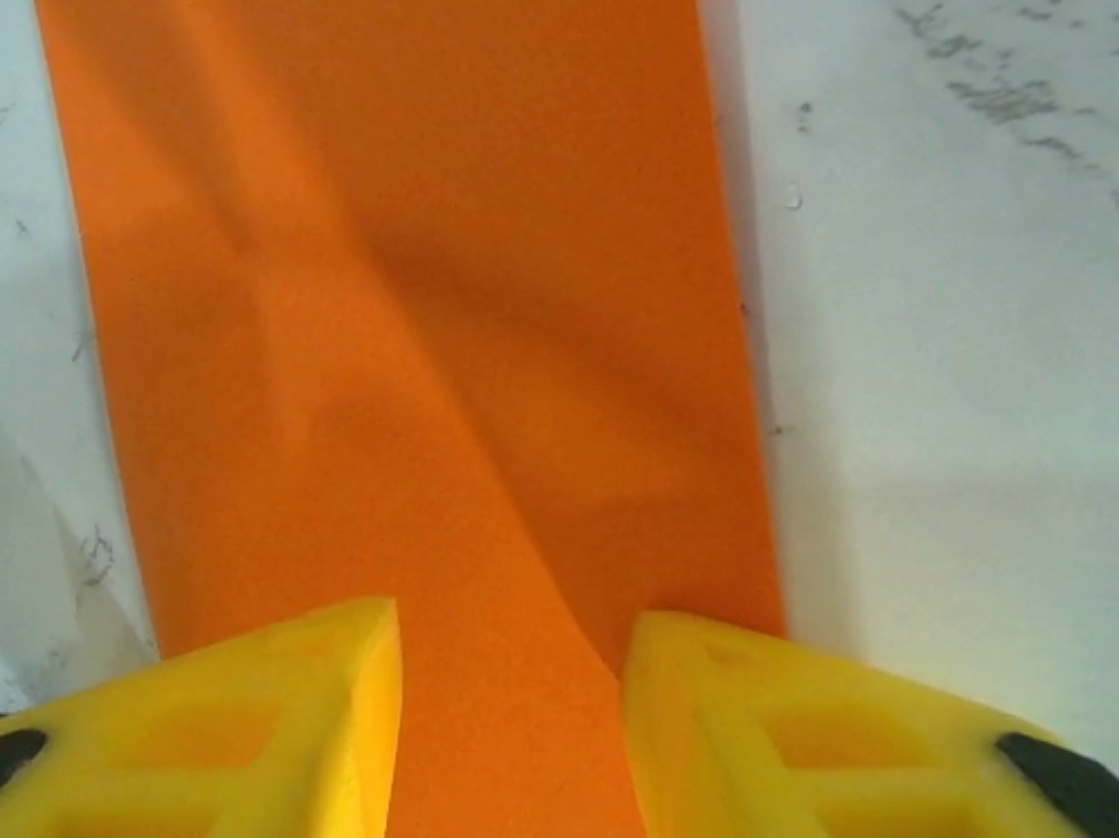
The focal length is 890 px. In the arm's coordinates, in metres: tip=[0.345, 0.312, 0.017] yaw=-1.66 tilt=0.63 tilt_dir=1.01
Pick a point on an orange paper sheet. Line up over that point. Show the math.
Orange paper sheet: pixel (369, 7)
Going straight down, the gripper lands at: (543, 633)
Gap right in the image ~ -0.021 m
Gap up in the image ~ 0.067 m
Image right, in the arm's axes = (cos(yaw), sin(yaw)) = (cos(-1.66), sin(-1.66)) = (-0.089, -0.996)
Image up, in the arm's axes = (-sin(yaw), cos(yaw)) = (0.996, -0.089)
Move = gap right * image right + gap up * image up = -0.021 * (-0.089, -0.996) + 0.067 * (0.996, -0.089) = (0.069, 0.015) m
New position = tip + move = (0.345, 0.312) + (0.069, 0.015) = (0.414, 0.327) m
Distance to move = sqrt(0.069**2 + 0.015**2) = 0.071 m
Already lined up (within 0.02 m)? 0.071 >= 0.02, so no
